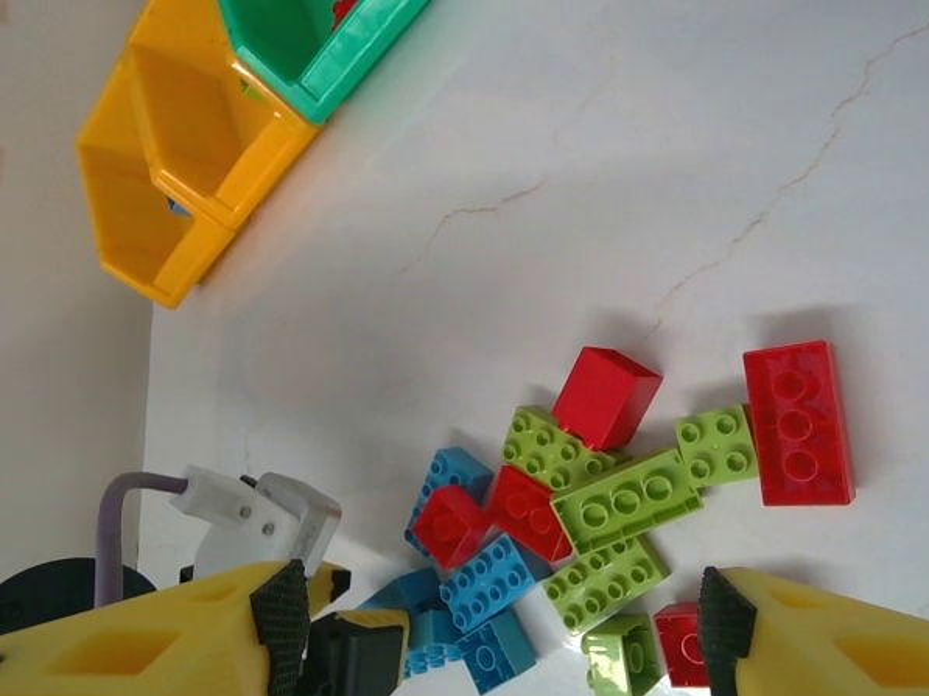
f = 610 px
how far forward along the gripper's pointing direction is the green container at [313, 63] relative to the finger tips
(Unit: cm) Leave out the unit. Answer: 37.7
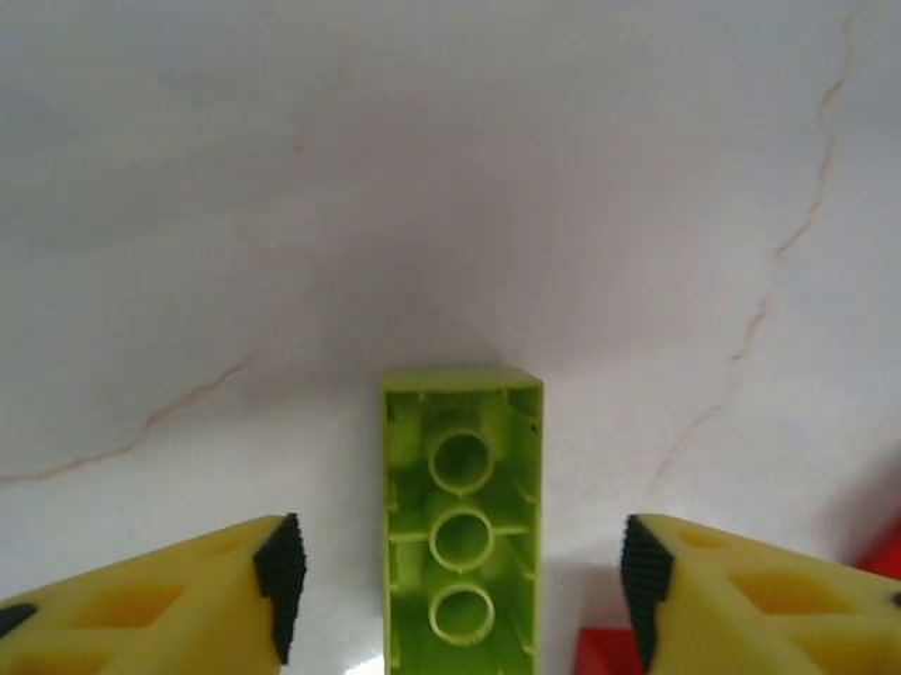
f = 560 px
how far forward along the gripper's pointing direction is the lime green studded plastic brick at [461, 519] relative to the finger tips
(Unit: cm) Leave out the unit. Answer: 1.8
